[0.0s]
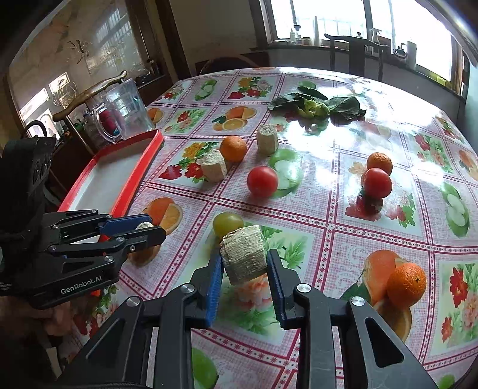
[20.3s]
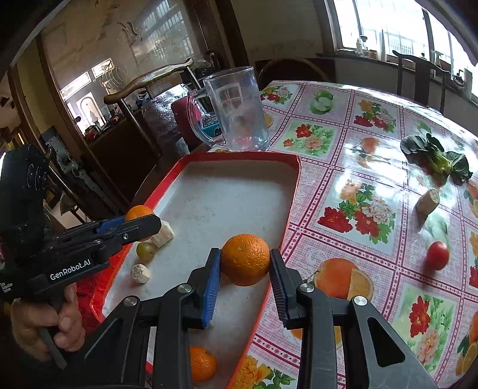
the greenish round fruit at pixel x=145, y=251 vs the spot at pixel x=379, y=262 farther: the greenish round fruit at pixel x=145, y=251
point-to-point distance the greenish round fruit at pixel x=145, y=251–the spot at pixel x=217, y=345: 5.5 inches
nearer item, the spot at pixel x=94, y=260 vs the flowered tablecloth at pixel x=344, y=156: the spot at pixel x=94, y=260
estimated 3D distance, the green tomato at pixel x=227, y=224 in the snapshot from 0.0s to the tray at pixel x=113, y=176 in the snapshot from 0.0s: 10.8 inches
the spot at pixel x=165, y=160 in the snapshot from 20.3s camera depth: 18.7 inches
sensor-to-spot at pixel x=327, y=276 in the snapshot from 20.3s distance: 6.1 inches
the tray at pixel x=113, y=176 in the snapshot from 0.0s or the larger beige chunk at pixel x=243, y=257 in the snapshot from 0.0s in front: the larger beige chunk
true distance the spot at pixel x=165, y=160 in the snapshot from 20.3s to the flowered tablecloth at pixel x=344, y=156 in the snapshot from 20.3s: 17.4 inches
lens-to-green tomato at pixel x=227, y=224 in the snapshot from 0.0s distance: 6.0 inches
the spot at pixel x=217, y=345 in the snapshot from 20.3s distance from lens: 5.2 inches
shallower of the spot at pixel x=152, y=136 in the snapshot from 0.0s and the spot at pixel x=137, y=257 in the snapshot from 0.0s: the spot at pixel x=137, y=257 in the snapshot from 0.0s
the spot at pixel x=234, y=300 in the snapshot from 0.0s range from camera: 5.1 inches
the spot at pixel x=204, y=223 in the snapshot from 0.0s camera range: 7.1 inches
